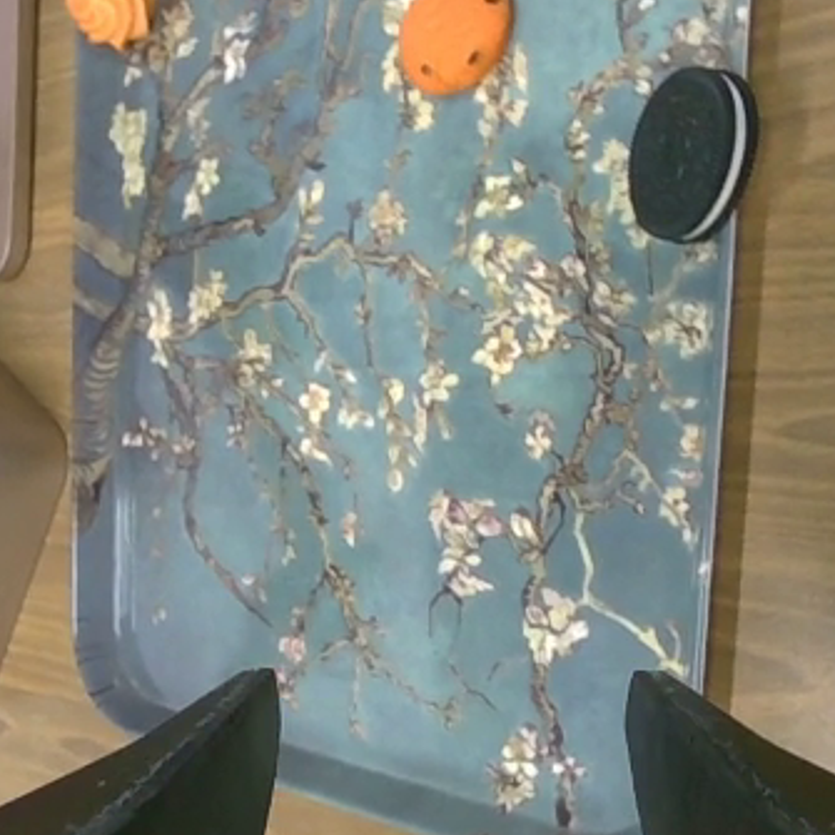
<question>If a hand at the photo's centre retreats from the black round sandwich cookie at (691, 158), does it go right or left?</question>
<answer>left</answer>
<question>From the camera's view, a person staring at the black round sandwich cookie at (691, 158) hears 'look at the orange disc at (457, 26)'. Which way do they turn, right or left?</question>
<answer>left</answer>
